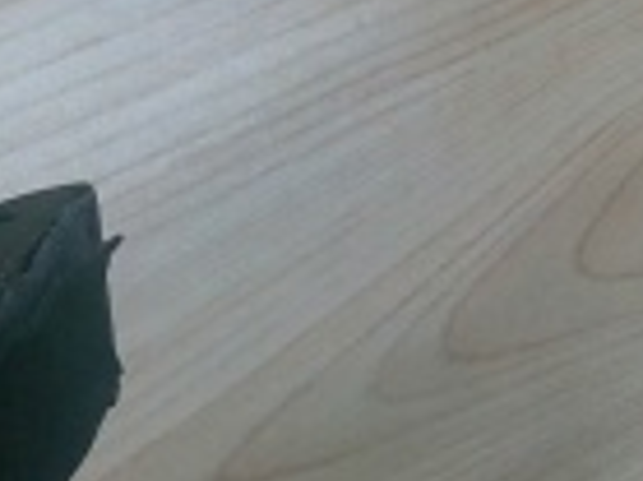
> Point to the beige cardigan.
I don't see any beige cardigan in this image.
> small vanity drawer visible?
no
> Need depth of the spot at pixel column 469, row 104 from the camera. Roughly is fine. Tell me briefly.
The spot at pixel column 469, row 104 is at a depth of 0.20 m.
